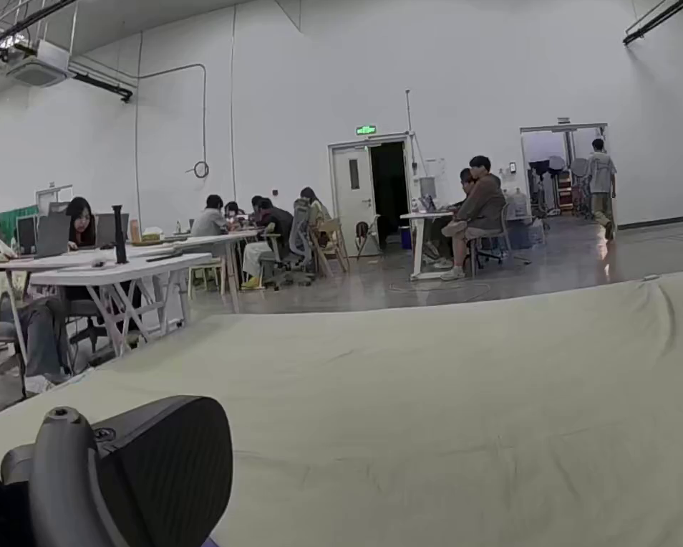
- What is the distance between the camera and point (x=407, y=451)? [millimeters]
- Approximately 580 mm.
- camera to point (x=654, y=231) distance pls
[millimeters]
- Approximately 5596 mm.
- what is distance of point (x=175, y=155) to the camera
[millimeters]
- Approximately 7884 mm.
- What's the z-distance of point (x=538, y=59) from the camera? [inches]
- Approximately 237.3 in.
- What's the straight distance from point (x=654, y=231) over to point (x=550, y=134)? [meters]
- Approximately 2.642 m.
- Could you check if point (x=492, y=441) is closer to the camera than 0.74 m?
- Yes.
